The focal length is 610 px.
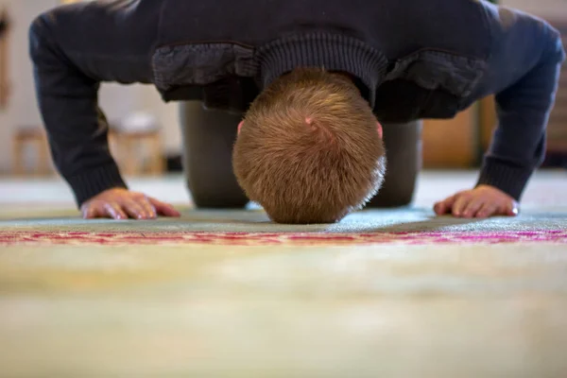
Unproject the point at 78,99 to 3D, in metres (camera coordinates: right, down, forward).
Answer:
(-0.38, -0.17, 1.15)

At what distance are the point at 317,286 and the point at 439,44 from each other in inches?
25.8

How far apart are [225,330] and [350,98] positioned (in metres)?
0.49

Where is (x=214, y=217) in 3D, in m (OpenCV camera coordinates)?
(-0.13, 0.05, 1.12)

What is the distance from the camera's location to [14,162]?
19.4 feet

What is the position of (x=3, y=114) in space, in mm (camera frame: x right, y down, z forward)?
(-2719, -720, 5918)

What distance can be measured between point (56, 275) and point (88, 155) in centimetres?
75

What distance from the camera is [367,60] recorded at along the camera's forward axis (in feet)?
2.87

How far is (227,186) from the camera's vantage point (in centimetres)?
157

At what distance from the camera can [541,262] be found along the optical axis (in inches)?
18.7

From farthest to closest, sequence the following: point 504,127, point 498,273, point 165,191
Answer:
point 165,191
point 504,127
point 498,273

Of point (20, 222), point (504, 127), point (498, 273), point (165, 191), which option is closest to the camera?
point (498, 273)

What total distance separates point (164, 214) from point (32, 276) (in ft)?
2.47

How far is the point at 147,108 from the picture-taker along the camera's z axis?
5.86 m

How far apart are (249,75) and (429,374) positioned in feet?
2.34

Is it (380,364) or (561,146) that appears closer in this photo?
(380,364)

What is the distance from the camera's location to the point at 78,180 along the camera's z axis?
3.73ft

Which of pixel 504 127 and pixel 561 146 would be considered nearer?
pixel 504 127

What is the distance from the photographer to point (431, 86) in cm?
104

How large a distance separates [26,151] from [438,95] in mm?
5697

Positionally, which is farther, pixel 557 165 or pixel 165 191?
pixel 557 165

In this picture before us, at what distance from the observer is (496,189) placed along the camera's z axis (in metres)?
1.19

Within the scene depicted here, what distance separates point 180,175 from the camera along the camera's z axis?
5.15m
